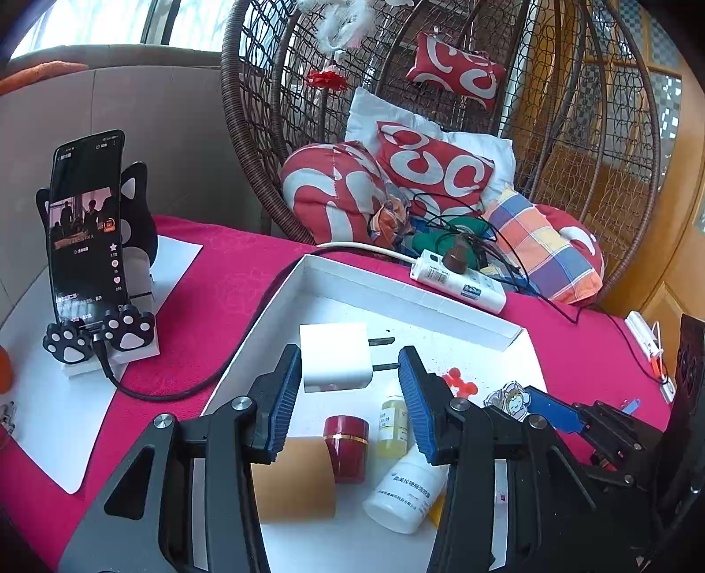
Input: I'd like the distance from the camera to the small yellow bottle at column 392, row 426. [millimeters]
Output: 169
Input: The power strip at column 458, row 280 or the white plug charger at column 335, row 357: which one is nearer the camera?
Output: white plug charger
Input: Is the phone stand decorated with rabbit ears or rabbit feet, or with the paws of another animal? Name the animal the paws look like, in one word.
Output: Cat
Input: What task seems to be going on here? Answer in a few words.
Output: Moving a plug adapter with the gripper
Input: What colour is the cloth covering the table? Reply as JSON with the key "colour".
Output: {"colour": "pink"}
Input: Which one's further back, the red cap at column 346, row 448 or the wicker hanging chair at column 309, row 110?
Output: wicker hanging chair
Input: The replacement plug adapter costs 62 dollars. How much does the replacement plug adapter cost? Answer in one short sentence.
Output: It costs 62 dollars.
